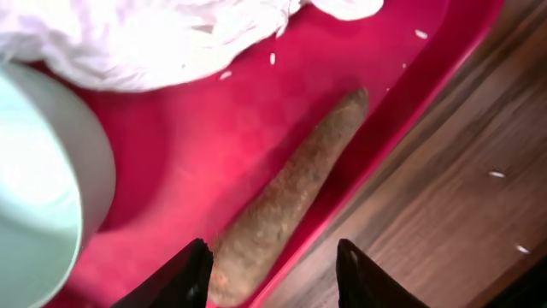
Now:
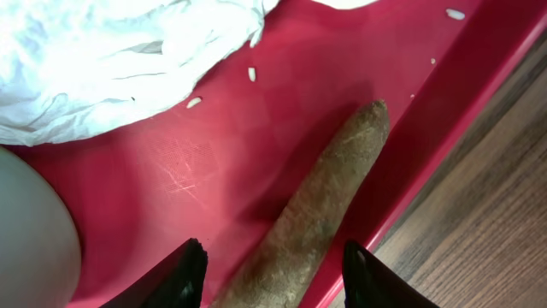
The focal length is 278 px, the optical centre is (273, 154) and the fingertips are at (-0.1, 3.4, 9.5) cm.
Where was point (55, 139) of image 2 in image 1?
[119, 87]
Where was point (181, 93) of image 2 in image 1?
[221, 64]
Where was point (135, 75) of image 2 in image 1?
[190, 47]
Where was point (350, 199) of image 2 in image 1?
[336, 158]
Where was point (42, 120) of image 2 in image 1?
[114, 71]
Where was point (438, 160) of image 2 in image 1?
[401, 134]
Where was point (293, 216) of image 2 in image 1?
[292, 167]
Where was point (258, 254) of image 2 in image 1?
[262, 195]
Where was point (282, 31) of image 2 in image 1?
[299, 31]
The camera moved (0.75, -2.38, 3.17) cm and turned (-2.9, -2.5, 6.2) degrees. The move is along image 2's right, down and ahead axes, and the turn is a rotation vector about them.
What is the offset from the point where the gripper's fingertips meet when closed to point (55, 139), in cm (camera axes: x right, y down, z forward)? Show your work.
Match in image 1: (119, 87)
Lens distortion: small
Without the rotation = (119, 87) rotated by (2.9, 2.5, -6.2) degrees = (126, 90)
Shift in x = 126 - 55 = 71 px
Pixels from centre = 126 - 273 = -147 px
Depth = (focal length * move right - pixels from centre * move ahead) / shift = (278 * 0.75 - (-147) * 3.17) / 71 = (208.5 - (-465.99)) / 71 = 674.49 / 71 = 9.5 cm
Right of the camera = (x - centre x) * depth / focal length = (55 - 273) * 9.5 / 278 = -7.4 cm
Down from the camera = (y - centre y) * depth / focal length = (139 - 154) * 9.5 / 278 = -0.5 cm
From the fingertips = (right, down, depth) - fingertips = (-7.4, -0.5, 9.5) - (-0.1, 3.4, 9.5) = (-7.3, -3.9, 0.0) cm
Between the fingers? no
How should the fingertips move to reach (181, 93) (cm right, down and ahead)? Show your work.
Match in image 1: (221, 64)
Lens distortion: small
Without the rotation = (221, 64) rotated by (2.9, 2.5, -6.2) degrees = (222, 55)
Shift in x = 222 - 181 = 41 px
Pixels from centre = 222 - 273 = -51 px
Depth = (focal length * move right - pixels from centre * move ahead) / shift = (278 * 0.75 - (-51) * 3.17) / 41 = (208.5 - (-161.67)) / 41 = 370.17 / 41 = 9.0 cm
Right of the camera = (x - centre x) * depth / focal length = (181 - 273) * 9.0 / 278 = -3.0 cm
Down from the camera = (y - centre y) * depth / focal length = (93 - 154) * 9.0 / 278 = -2.0 cm
From the fingertips = (right, down, depth) - fingertips = (-3.0, -2.0, 9.0) - (-0.1, 3.4, 9.5) = (-2.9, -5.4, -0.5) cm
Between the fingers? no
